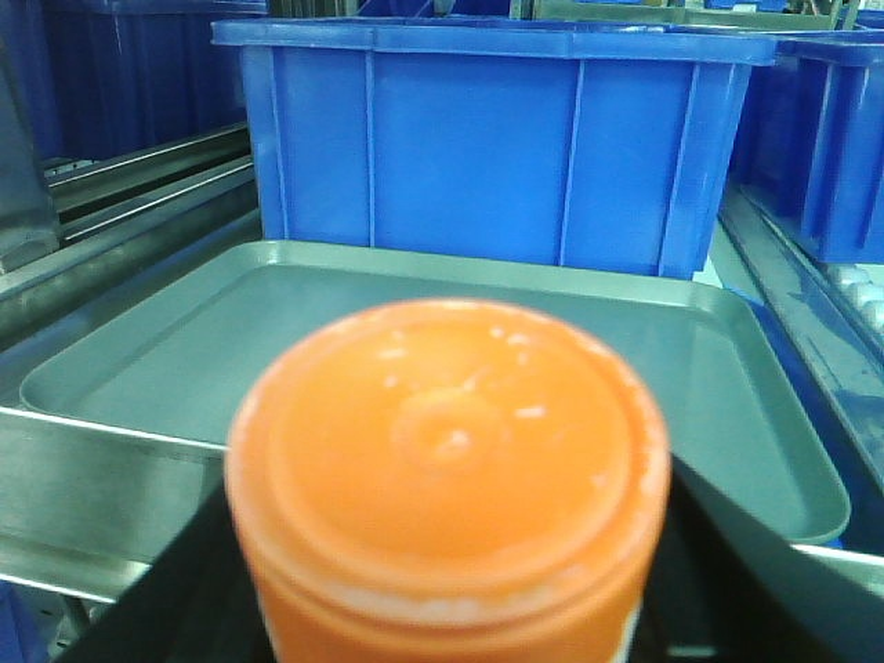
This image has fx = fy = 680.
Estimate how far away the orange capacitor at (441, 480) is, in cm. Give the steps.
True span ≈ 5.2 cm
Edges: (227, 480), (670, 480)
Apparent span = 670 - 227 = 443 px
Distance from the camera = focal length · true span / apparent span = 680 · 5.2 / 443 = 8.0 cm
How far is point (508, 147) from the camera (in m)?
0.45
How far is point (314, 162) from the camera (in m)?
0.49
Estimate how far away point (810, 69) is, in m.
0.56
